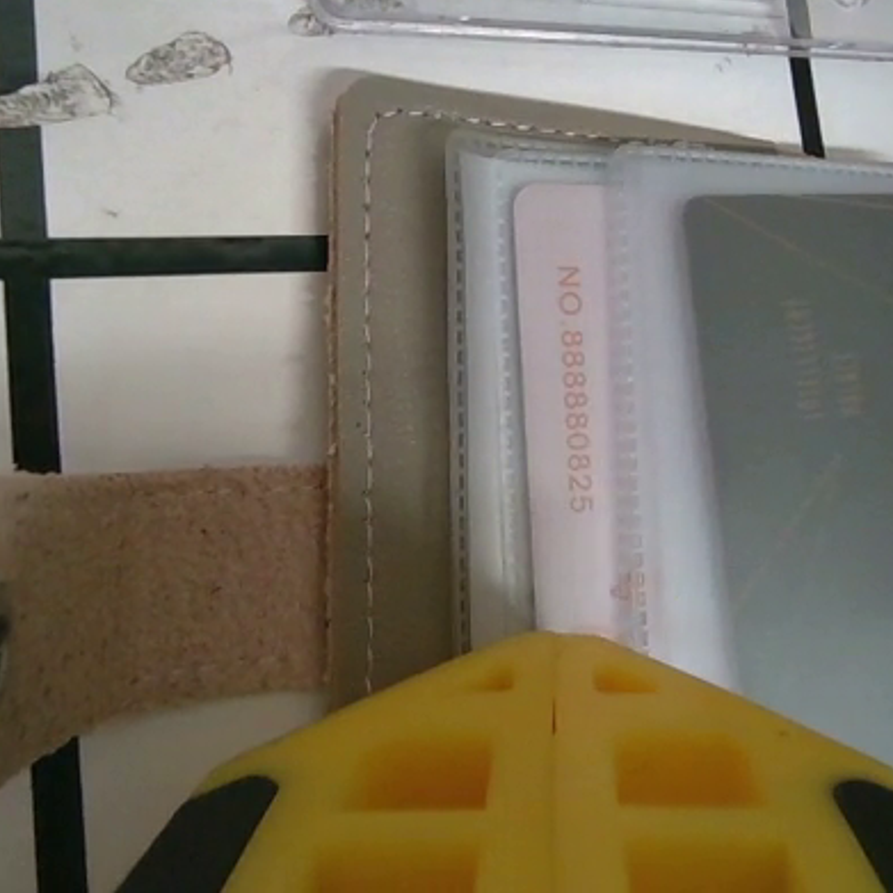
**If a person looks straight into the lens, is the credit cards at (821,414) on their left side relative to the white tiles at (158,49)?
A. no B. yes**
B

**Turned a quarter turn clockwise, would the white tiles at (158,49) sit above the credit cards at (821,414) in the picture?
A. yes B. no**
A

